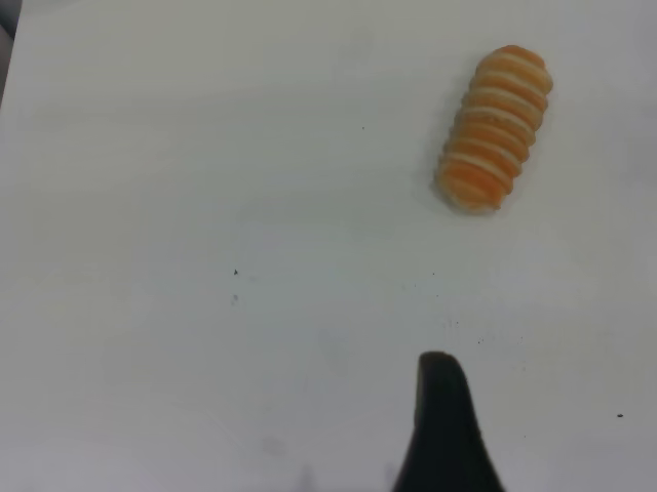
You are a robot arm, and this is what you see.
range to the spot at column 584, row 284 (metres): 0.479
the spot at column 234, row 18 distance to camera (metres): 0.579
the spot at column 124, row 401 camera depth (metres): 0.464
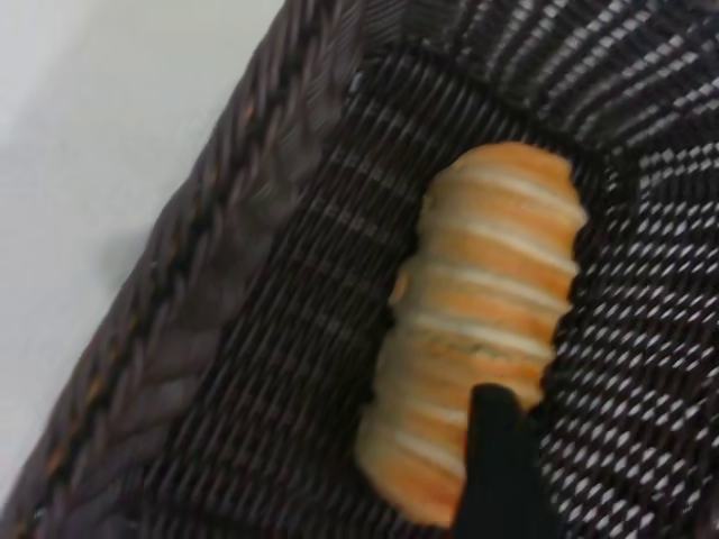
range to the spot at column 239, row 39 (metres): 0.289
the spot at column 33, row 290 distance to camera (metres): 0.271
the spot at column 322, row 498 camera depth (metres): 0.303
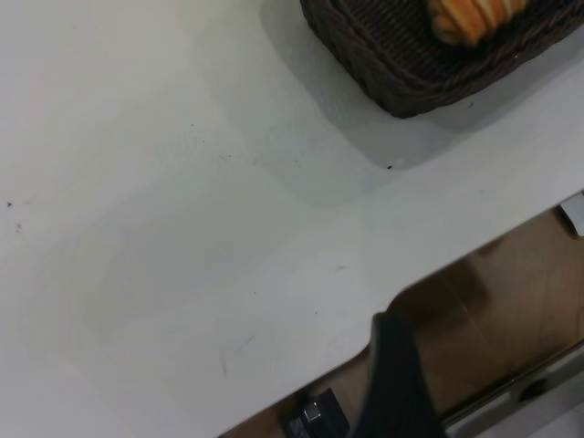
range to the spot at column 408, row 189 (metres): 0.440
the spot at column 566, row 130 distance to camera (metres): 0.452
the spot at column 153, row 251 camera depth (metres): 0.429
